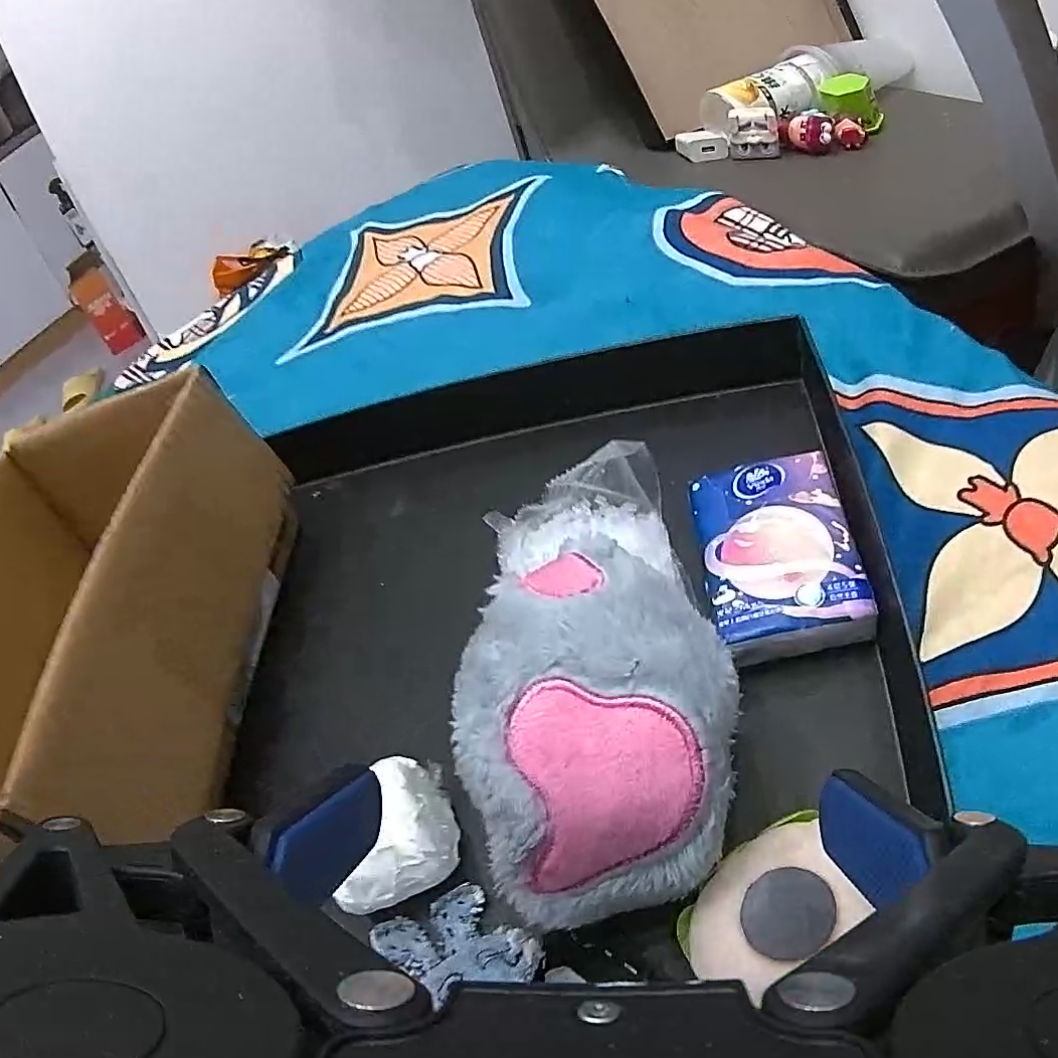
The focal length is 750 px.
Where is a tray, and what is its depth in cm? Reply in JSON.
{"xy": [389, 572], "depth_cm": 30.6}
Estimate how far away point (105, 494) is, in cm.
31.7
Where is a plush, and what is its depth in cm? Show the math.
Location: (596, 695)
Edge pixels: (454, 754), (735, 674)
Size in pixels = √((735 - 454)² + (754 - 674)²) = 292 px
Actual size ≈ 6.7 cm
Distance from the camera = focal length × actual size / size in pixels = 750 × 6.7 / 292 = 17.2 cm
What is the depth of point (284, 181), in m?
1.27
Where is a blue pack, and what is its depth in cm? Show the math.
Location: (786, 581)
Edge pixels: (705, 574), (852, 541)
Size in pixels = √((852 - 705)² + (574 - 541)²) = 151 px
Actual size ≈ 4.9 cm
Distance from the camera = focal length × actual size / size in pixels = 750 × 4.9 / 151 = 24.3 cm
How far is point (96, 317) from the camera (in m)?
1.68
